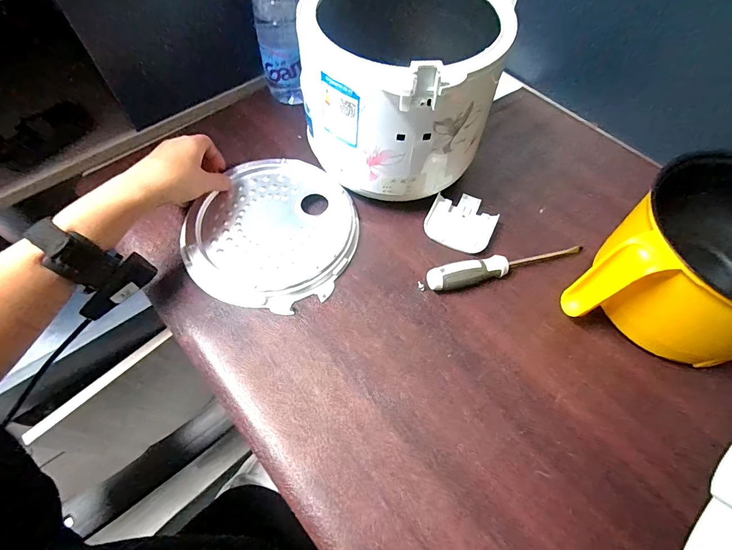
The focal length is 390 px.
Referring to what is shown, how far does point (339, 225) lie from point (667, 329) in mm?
338

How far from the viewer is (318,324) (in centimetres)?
40.1

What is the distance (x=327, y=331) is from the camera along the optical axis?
1.304 ft

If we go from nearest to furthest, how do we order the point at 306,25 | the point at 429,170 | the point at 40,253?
the point at 40,253 → the point at 306,25 → the point at 429,170

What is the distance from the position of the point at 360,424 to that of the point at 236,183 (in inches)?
12.48

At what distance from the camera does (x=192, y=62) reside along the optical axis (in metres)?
0.513

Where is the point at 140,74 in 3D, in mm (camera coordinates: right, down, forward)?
(-281, -250, 482)

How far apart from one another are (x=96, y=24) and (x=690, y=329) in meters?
0.666

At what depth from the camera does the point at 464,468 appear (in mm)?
335

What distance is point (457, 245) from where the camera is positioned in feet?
1.467

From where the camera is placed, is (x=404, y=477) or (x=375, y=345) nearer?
(x=404, y=477)

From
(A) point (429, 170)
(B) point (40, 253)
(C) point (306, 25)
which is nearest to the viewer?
(B) point (40, 253)

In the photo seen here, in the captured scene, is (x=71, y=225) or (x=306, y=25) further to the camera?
(x=306, y=25)

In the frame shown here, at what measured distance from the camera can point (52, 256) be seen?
0.305m

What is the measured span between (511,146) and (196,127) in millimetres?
445

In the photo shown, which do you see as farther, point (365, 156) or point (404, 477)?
point (365, 156)

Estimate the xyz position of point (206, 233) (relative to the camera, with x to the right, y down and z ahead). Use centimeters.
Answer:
(-18.0, -4.7, 43.7)

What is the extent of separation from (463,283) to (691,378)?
234 millimetres

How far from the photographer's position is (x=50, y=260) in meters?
0.309

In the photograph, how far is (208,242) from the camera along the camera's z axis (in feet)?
1.418

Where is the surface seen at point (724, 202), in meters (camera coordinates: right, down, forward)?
(0.369, -0.075, 0.398)

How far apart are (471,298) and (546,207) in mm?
178

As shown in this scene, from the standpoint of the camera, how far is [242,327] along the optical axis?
1.303ft
